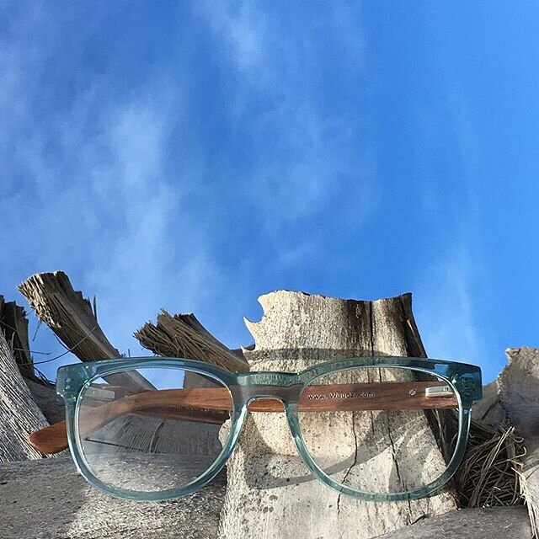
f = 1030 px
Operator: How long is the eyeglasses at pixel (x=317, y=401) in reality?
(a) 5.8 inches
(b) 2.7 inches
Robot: (a)
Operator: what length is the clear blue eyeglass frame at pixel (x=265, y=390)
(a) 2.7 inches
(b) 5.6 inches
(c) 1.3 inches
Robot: (b)
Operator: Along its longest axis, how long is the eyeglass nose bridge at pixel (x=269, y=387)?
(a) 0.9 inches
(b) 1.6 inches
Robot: (a)
